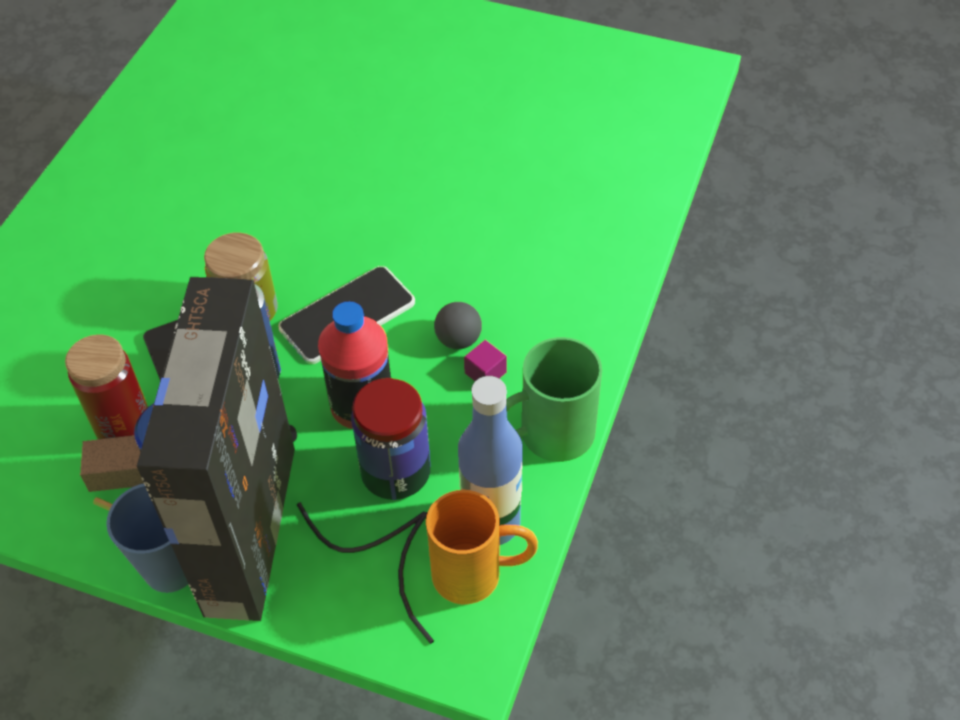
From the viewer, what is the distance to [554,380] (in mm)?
1346

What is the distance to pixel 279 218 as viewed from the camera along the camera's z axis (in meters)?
1.546

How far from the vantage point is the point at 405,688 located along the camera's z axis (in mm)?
1188

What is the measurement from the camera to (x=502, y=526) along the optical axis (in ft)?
3.890

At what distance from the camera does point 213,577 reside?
1160 mm

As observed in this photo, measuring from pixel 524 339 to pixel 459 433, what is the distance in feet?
0.476

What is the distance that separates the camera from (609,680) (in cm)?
189.2

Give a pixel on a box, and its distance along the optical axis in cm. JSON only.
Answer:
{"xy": [110, 464], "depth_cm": 129.8}

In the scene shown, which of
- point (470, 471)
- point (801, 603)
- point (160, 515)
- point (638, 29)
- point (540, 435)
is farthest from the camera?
point (638, 29)

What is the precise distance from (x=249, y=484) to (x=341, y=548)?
0.159 meters

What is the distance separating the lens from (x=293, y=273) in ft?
4.900

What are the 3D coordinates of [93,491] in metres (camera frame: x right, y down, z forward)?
(-0.402, 0.137, 1.319)

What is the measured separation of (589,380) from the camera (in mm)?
1318

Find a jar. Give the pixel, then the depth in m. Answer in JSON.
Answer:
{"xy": [105, 386], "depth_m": 1.264}

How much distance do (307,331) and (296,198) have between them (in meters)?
0.217

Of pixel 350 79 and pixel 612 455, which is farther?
pixel 612 455

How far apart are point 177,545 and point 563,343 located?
433mm

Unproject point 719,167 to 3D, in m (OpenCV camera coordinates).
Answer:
(0.476, -0.383, 2.523)

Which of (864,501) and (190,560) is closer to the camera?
(190,560)
